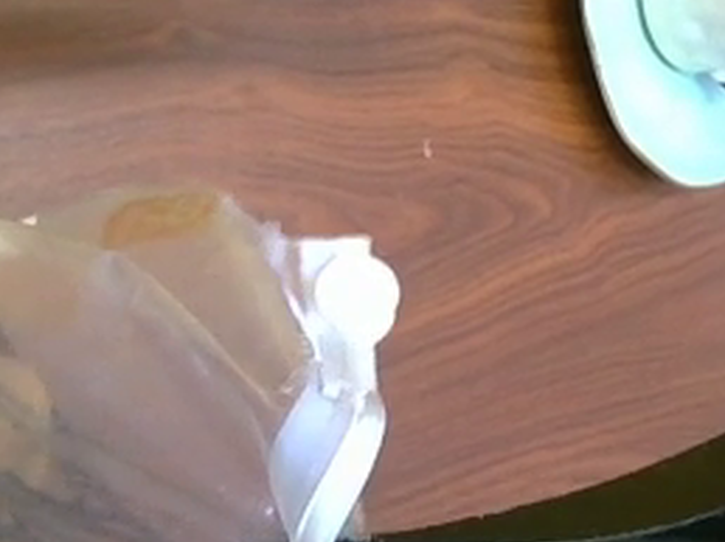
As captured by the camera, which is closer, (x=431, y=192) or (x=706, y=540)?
(x=706, y=540)

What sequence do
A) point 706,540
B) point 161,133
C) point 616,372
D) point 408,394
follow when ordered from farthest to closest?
point 616,372
point 408,394
point 161,133
point 706,540

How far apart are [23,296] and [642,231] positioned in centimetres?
46.0

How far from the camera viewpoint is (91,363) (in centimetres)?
20.4

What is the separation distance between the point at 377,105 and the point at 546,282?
0.452 feet

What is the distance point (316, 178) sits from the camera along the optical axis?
46.3 cm

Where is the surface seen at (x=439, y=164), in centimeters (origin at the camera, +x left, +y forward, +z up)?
(-3.5, 51.1, 4.8)

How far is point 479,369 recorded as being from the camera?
0.53 meters

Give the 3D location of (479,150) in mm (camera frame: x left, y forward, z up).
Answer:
(-55, 528, 56)

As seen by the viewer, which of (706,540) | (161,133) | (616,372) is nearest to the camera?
(706,540)

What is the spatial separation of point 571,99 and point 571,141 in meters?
0.02

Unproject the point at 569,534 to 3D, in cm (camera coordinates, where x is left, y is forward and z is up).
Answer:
(-3.9, 20.2, -5.0)

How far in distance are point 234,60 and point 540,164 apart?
0.610ft

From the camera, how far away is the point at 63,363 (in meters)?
0.21

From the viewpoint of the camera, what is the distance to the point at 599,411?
59.0 centimetres

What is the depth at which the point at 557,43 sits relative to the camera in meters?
0.57

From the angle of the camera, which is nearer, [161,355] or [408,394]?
[161,355]

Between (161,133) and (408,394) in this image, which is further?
(408,394)

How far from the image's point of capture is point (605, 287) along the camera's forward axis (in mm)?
594

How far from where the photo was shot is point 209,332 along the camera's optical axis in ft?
0.62

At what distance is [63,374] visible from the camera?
20.7 cm

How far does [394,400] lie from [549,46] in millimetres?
201

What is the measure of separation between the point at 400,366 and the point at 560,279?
4.72 inches
